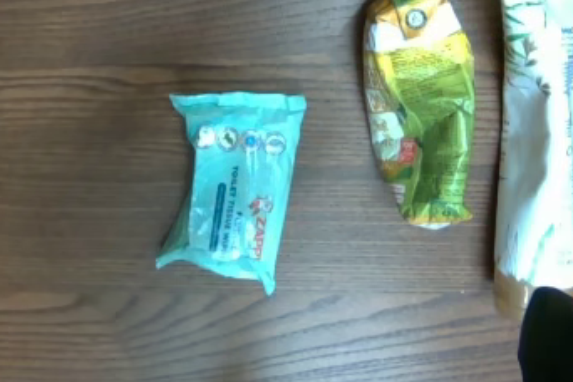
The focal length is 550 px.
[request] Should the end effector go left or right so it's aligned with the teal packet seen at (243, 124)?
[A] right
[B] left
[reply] A
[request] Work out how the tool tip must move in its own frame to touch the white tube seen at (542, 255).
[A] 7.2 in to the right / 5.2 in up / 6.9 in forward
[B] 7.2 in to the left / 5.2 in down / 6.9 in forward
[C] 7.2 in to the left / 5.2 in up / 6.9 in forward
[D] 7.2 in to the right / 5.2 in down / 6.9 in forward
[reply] D
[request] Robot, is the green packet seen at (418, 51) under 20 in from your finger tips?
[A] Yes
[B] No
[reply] A
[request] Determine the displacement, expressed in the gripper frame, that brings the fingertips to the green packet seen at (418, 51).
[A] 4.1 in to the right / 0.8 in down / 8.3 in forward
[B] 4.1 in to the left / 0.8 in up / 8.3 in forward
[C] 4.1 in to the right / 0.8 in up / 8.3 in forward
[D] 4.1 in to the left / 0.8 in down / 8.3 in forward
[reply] A
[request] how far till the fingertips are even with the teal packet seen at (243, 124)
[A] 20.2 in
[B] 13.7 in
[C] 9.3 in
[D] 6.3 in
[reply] C
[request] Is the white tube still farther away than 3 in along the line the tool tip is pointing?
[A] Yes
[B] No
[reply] A
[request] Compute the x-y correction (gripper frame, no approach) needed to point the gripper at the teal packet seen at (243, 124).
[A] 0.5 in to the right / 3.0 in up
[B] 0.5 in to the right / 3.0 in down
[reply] B
